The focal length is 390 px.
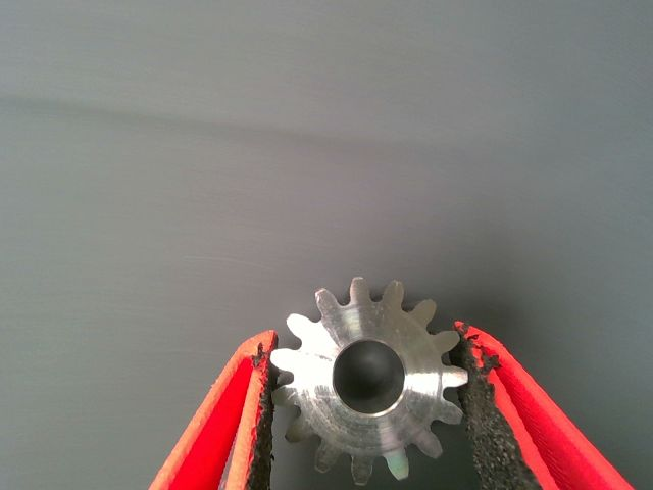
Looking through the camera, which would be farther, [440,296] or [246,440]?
[440,296]

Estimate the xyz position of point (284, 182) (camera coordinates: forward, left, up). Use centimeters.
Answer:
(12.1, 1.5, 1.8)

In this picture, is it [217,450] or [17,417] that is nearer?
[217,450]

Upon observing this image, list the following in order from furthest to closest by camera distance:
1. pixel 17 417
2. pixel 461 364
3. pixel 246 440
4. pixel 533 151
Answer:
1. pixel 533 151
2. pixel 17 417
3. pixel 461 364
4. pixel 246 440

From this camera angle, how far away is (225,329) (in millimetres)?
114

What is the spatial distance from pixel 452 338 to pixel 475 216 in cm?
5.4

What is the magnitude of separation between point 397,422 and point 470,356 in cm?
2.1

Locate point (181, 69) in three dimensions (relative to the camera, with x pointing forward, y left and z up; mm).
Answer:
(127, 49, 55)

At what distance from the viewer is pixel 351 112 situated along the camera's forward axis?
0.424 feet

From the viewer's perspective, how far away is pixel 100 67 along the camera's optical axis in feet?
0.42

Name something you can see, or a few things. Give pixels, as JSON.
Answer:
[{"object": "smaller gear", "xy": [362, 383]}]

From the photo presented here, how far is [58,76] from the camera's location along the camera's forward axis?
127 millimetres

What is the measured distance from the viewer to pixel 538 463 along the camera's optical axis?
0.06 metres

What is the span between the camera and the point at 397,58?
135mm

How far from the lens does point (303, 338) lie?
0.271 feet

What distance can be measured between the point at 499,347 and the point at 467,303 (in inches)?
1.52

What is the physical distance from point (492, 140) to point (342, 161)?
0.171 feet

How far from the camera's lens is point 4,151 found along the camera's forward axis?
4.83 inches
